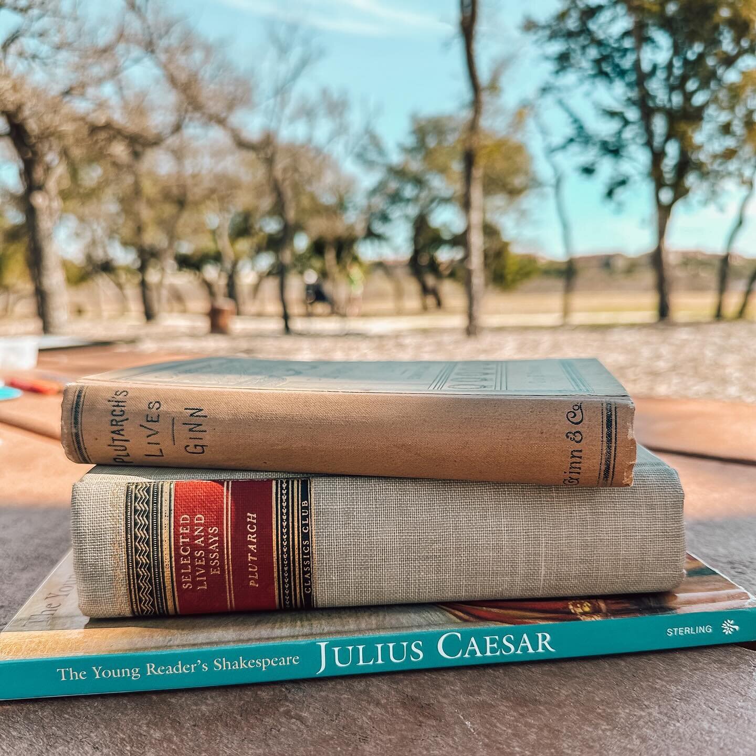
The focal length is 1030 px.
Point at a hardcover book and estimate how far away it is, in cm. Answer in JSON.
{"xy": [361, 538], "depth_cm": 34.1}
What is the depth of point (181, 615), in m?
0.341
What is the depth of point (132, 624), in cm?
33.7
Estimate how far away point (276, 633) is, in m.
0.328
